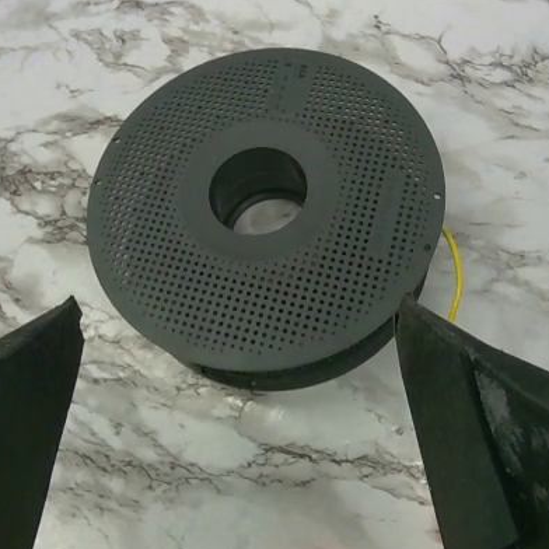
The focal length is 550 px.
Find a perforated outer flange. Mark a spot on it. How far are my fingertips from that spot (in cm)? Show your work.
Where the fingertips would meet: pixel (237, 319), depth ≈ 14.9 cm
Perforated outer flange: pixel (286, 307), depth ≈ 27.5 cm
Forward = object depth - fingertip depth = 27.5 - 14.9 = 12.6 cm
Right of the fingertips ≈ 1.9 cm
Down from the fingertips ≈ 1.1 cm
Distance = √(forward² + right² + down²) = √(12.6² + 1.9² + 1.1²) = 12.8 cm
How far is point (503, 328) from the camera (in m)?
0.318
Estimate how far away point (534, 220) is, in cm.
34.1
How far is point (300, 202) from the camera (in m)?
0.366
